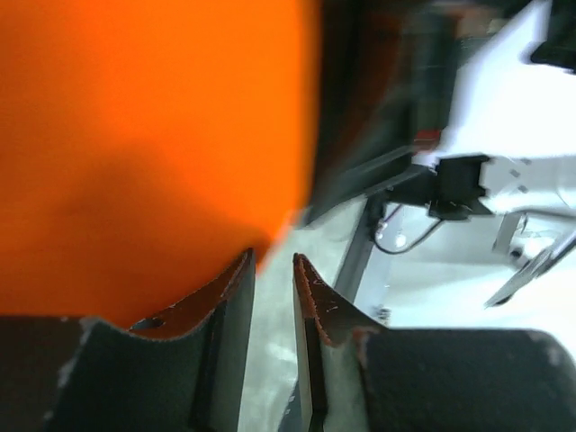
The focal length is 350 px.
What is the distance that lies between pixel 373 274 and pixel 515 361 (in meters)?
0.642

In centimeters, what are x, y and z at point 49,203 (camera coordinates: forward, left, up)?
(8.4, 5.7, 0.3)

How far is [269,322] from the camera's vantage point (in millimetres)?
230

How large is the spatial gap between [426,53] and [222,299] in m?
0.126

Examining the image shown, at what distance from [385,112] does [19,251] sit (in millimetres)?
147

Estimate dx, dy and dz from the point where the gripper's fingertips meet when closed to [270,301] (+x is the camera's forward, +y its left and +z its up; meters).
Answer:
(0.076, 0.004, -0.035)

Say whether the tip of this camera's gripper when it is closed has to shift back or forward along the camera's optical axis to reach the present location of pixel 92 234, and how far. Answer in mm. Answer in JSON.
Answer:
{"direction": "back", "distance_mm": 54}

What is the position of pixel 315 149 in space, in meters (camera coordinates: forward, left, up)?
(0.192, -0.016, 0.037)

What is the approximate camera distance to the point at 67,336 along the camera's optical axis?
1.32 inches

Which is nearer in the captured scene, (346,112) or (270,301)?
(346,112)

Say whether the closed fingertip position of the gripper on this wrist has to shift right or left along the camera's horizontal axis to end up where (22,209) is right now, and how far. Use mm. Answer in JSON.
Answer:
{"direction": "left", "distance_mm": 54}

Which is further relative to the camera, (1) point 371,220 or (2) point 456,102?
(1) point 371,220

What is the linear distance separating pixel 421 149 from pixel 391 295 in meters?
1.218

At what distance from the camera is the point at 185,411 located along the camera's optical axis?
0.067 meters

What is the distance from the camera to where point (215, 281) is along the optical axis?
106 millimetres

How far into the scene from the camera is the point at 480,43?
15.1cm

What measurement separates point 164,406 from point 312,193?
0.153m

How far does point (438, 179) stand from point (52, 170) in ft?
1.613

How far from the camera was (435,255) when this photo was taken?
1137 millimetres

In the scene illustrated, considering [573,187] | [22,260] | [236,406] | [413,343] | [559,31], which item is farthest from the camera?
[573,187]

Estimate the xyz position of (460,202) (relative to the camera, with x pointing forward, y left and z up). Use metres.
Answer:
(0.467, -0.232, 0.022)

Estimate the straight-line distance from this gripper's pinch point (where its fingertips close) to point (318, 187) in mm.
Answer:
63

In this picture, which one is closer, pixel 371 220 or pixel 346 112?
pixel 346 112

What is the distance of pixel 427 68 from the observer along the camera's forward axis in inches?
5.88

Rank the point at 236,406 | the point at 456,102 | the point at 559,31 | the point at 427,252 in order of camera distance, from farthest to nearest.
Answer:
the point at 427,252 → the point at 559,31 → the point at 456,102 → the point at 236,406

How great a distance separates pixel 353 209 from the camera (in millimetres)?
397

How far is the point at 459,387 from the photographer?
30 mm
